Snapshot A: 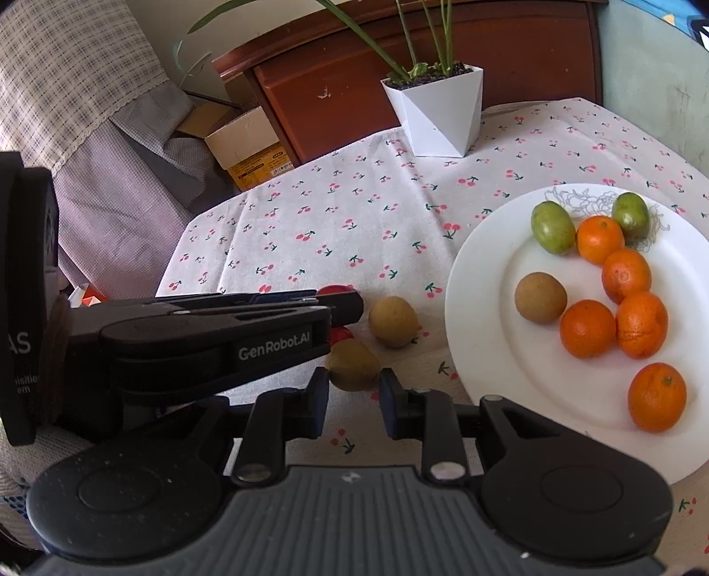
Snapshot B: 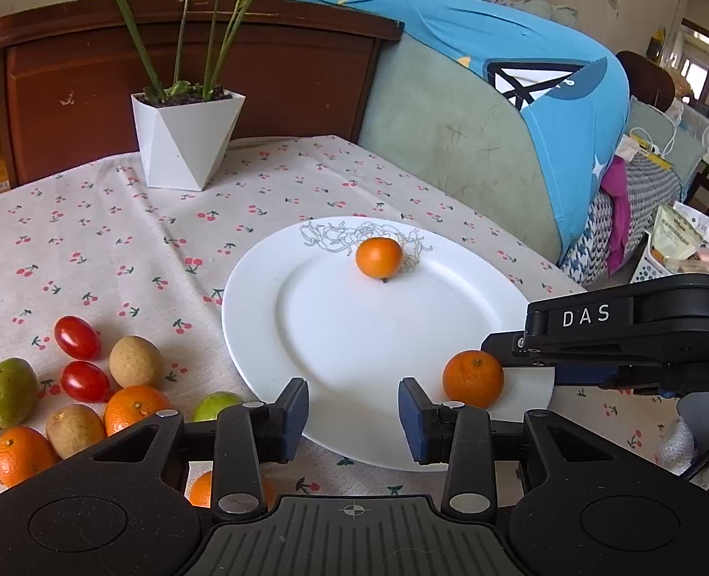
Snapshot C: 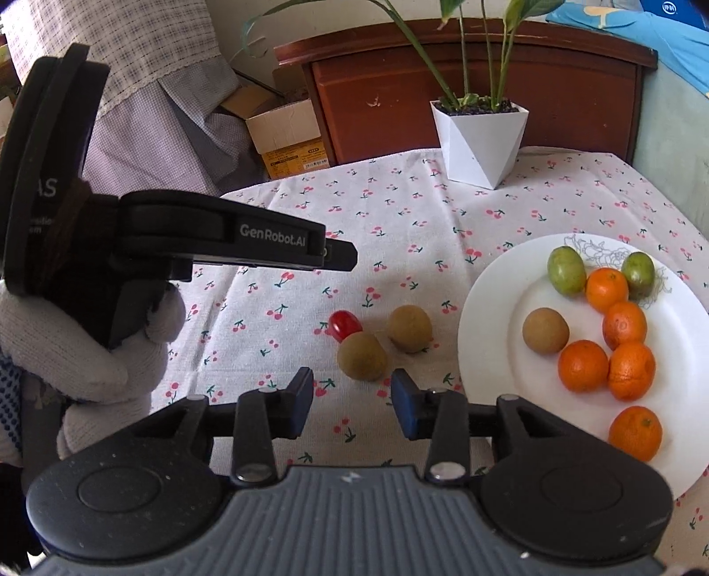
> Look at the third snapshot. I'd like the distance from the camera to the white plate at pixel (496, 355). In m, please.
0.17 metres.
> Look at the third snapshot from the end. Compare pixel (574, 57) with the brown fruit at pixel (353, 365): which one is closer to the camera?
The brown fruit at pixel (353, 365).
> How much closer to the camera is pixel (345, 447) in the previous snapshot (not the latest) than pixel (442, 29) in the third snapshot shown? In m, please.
0.09 metres.
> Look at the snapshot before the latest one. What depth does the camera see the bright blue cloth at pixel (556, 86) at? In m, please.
0.32 metres.
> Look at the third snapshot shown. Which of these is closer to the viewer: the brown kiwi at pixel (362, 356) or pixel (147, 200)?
Pixel (147, 200).
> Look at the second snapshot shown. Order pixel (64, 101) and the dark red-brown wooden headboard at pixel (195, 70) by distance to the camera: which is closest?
Pixel (64, 101).
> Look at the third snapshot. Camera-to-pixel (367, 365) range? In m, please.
0.18 metres.
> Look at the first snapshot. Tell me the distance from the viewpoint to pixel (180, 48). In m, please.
0.53 metres.
